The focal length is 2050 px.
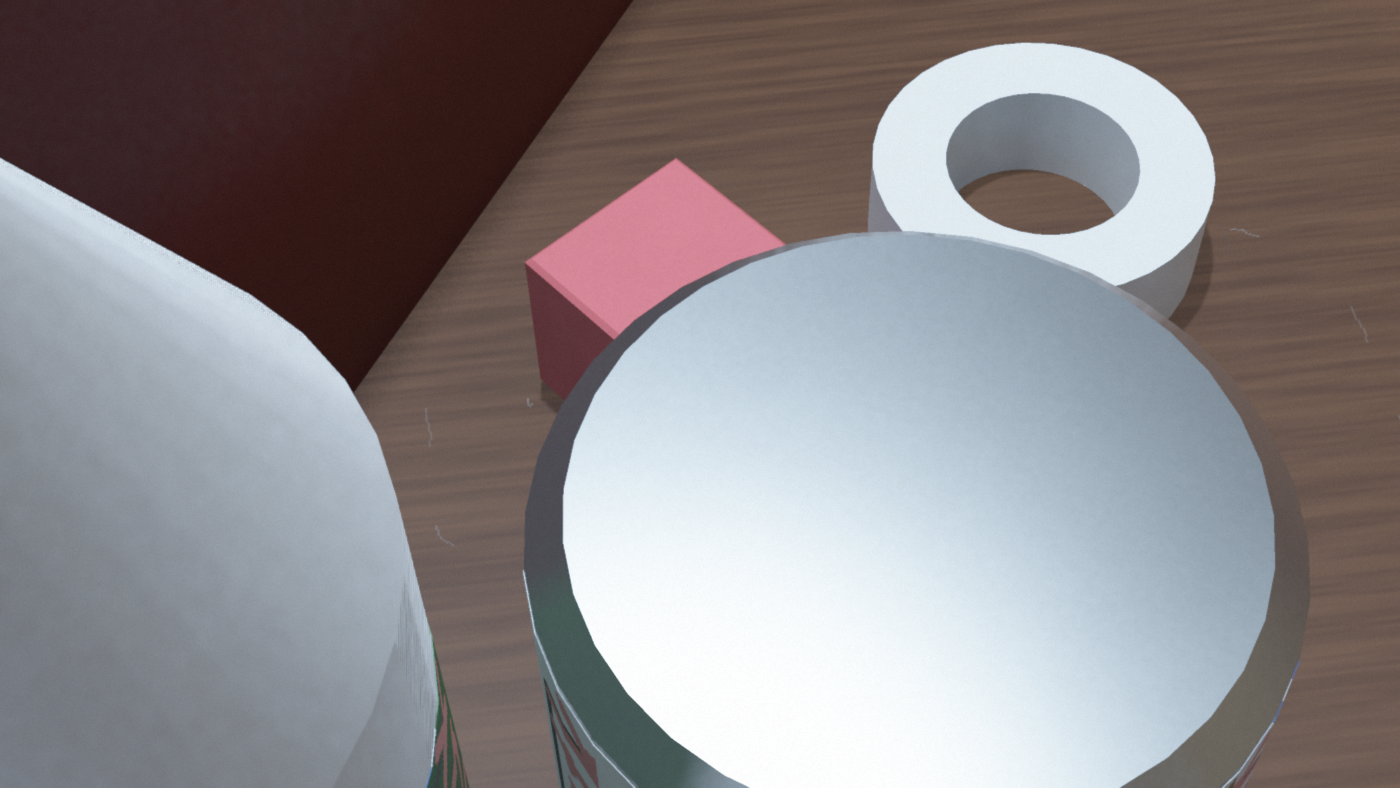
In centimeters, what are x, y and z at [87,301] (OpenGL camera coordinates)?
(-3.8, 0.6, -12.6)

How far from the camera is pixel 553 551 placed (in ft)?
0.624

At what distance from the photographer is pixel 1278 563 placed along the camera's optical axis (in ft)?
0.614

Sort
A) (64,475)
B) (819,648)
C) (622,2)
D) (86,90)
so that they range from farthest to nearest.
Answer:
(622,2), (86,90), (819,648), (64,475)

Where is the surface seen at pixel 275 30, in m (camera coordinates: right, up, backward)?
(-0.057, 0.049, -0.277)

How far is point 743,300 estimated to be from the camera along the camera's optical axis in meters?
0.206

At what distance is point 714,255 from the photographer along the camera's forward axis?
0.313 meters

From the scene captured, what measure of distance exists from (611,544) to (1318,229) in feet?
0.676

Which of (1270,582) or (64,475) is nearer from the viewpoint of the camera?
(64,475)

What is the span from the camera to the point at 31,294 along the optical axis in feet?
0.397

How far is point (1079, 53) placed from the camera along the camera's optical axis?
0.355 meters

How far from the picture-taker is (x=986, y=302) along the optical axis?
0.206 metres

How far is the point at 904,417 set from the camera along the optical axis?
0.197 m

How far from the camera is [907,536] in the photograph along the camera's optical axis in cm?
18.9

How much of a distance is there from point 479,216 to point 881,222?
72 mm

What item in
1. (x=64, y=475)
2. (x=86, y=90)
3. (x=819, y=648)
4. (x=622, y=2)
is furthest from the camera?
(x=622, y=2)

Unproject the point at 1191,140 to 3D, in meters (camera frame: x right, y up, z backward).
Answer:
(0.082, 0.042, -0.342)

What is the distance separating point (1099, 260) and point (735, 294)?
135mm

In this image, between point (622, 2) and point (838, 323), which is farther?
point (622, 2)

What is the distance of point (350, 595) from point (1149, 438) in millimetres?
86

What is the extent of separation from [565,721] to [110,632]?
7.1 cm

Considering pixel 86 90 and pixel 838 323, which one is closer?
pixel 838 323
